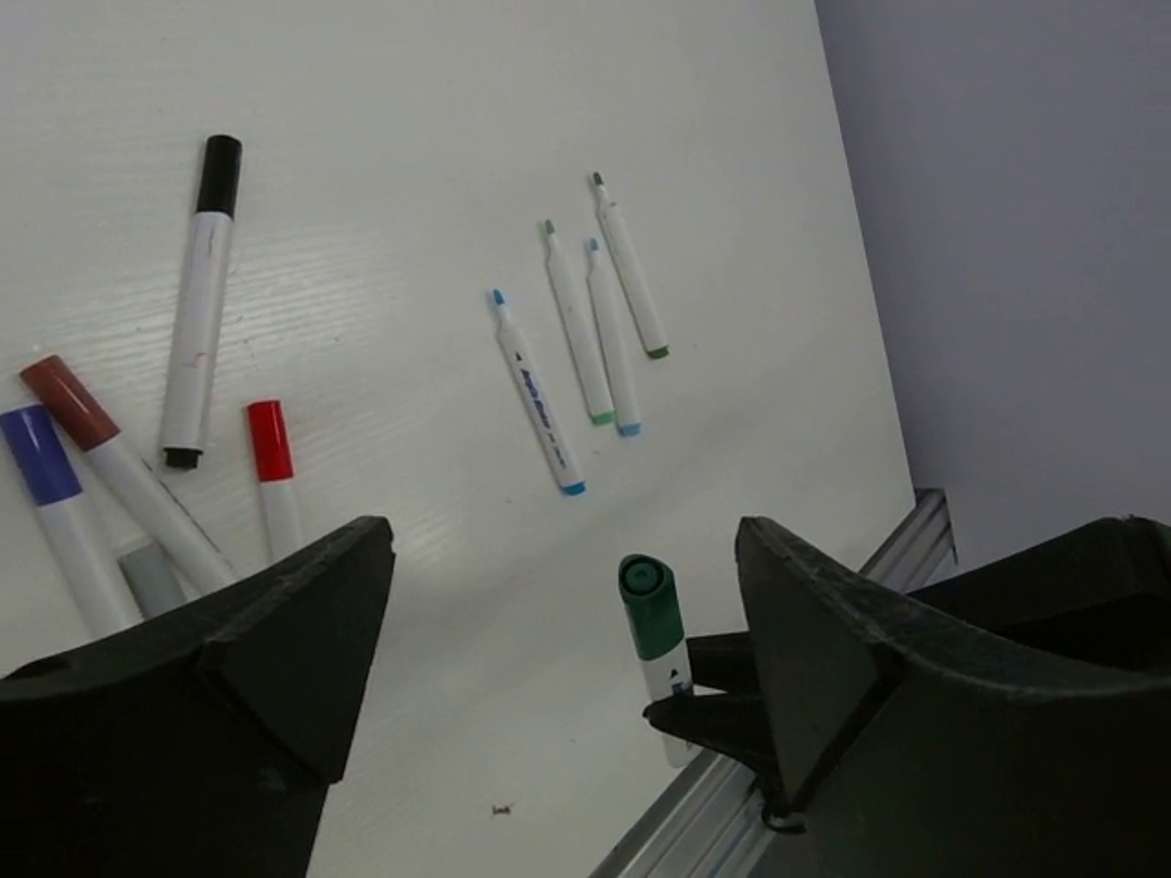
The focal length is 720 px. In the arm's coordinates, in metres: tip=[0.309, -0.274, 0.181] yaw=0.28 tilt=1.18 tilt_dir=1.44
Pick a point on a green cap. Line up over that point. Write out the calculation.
Green cap: at (644, 577)
Spot straight below the gripper: (268, 534)
Gap right in the image ≈ 0.019 m
Gap up in the image ≈ -0.012 m
Image right, in the arm's axes = (cos(yaw), sin(yaw)) = (cos(0.28), sin(0.28)) = (0.961, 0.276)
Image up, in the arm's axes = (-sin(yaw), cos(yaw)) = (-0.276, 0.961)
Move = gap right · image right + gap up · image up = 0.019 · (0.961, 0.276) + (-0.012) · (-0.276, 0.961) = (0.022, -0.006) m
New position = tip + move = (0.309, -0.274) + (0.022, -0.006) = (0.331, -0.280) m
Length of the move = √(0.022² + (-0.006)²) = 0.023 m
Lined up before moving (within 0.02 m)? 0.023 ≥ 0.02, so no
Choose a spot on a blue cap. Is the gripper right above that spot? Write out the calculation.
Blue cap: at (26, 428)
Spot straight below the gripper: (268, 534)
Gap right in the image ≈ -0.077 m
Gap up in the image ≈ 0.032 m
Image right, in the arm's axes = (cos(yaw), sin(yaw)) = (cos(0.28), sin(0.28)) = (0.961, 0.276)
Image up, in the arm's axes = (-sin(yaw), cos(yaw)) = (-0.276, 0.961)
Move = gap right · image right + gap up · image up = -0.077 · (0.961, 0.276) + 0.032 · (-0.276, 0.961) = (-0.083, 0.009) m
New position = tip + move = (0.309, -0.274) + (-0.083, 0.009) = (0.226, -0.265) m
Length of the move = √((-0.083)² + 0.009²) = 0.083 m
Lined up (within 0.02 m)? 0.083 ≥ 0.02, so no
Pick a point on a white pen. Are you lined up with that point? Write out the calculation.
White pen: at (562, 465)
Spot straight below the gripper: (268, 534)
Gap right in the image ≈ 0.144 m
Gap up in the image ≈ 0.035 m
Image right, in the arm's axes = (cos(yaw), sin(yaw)) = (cos(0.28), sin(0.28)) = (0.961, 0.276)
Image up, in the arm's axes = (-sin(yaw), cos(yaw)) = (-0.276, 0.961)
Move = gap right · image right + gap up · image up = 0.144 · (0.961, 0.276) + 0.035 · (-0.276, 0.961) = (0.129, 0.073) m
New position = tip + move = (0.309, -0.274) + (0.129, 0.073) = (0.438, -0.201) m
Length of the move = √(0.129² + 0.073²) = 0.148 m
Lined up (within 0.02 m)? 0.148 ≥ 0.02, so no
